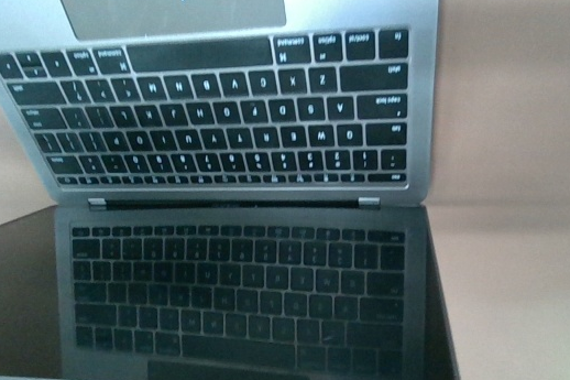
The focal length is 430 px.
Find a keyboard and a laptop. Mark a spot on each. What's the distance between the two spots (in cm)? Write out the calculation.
Keyboard: at (305, 107), depth ≈ 27.1 cm
Laptop: at (220, 120), depth ≈ 28.3 cm
Difference in the image plane ≈ 5.7 cm
Depth difference = 28.3 - 27.1 = 1.2 cm
Straight-line distance = √(difference in the image plane² + depth difference²) = √(5.7² + 1.2²) = 5.8 cm
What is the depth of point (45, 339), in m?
0.159
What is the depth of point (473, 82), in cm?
25.7
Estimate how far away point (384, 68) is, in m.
0.251
